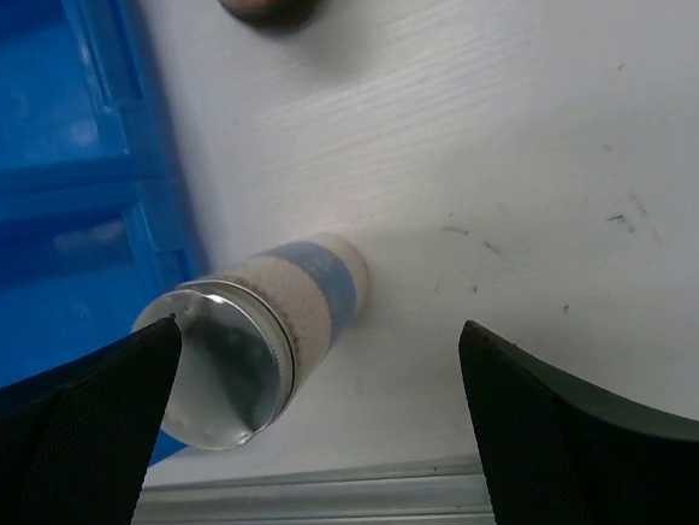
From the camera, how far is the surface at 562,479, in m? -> The depth is 0.081 metres.
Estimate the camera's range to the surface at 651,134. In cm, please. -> Roughly 24.5 centimetres.
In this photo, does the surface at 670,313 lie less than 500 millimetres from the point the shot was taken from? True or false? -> true
